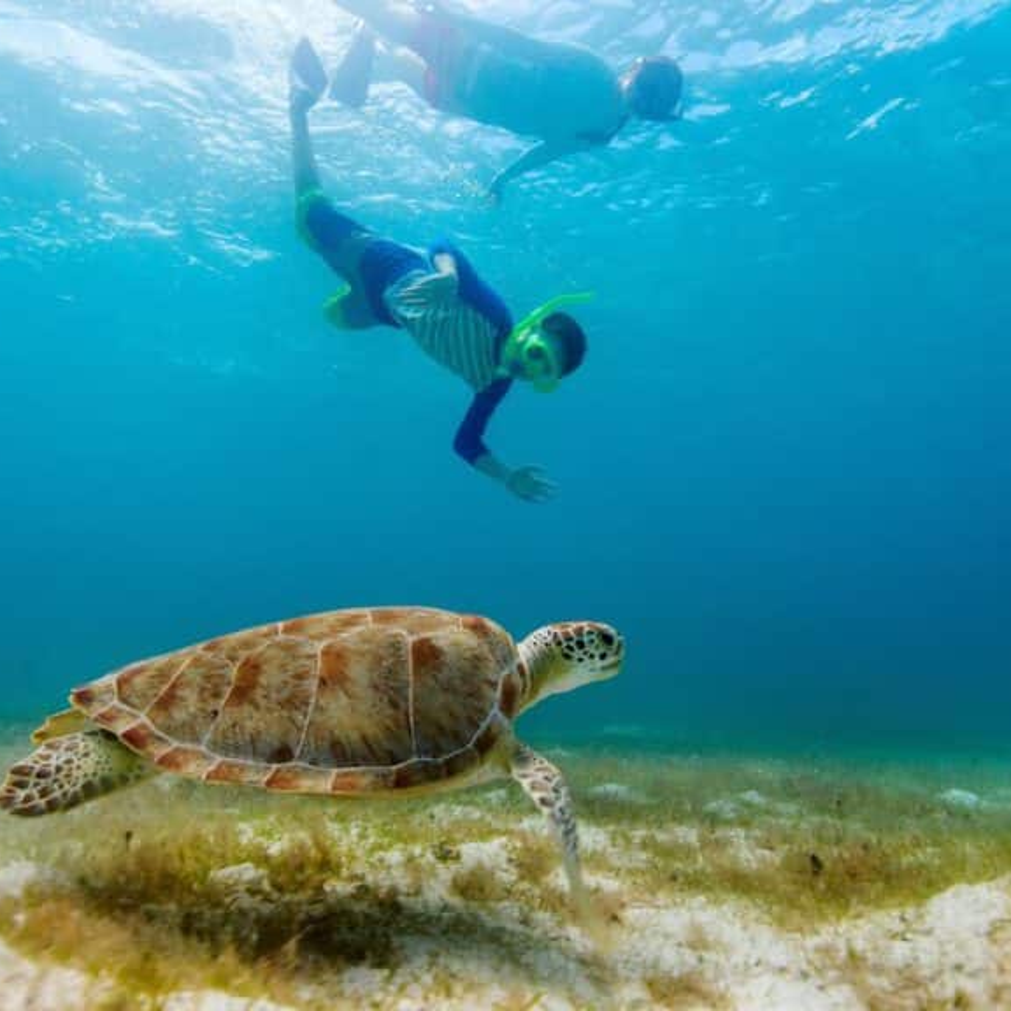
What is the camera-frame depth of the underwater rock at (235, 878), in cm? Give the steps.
Edge pixels: (210, 877), (266, 877)
Real size across the view: about 26.0 cm
Size in the image = 266 - 210 = 56 px
Focal length: about 740 px
Depth = focal length * real size / size in the image = 740 * 26.0 / 56 = 343.6 cm
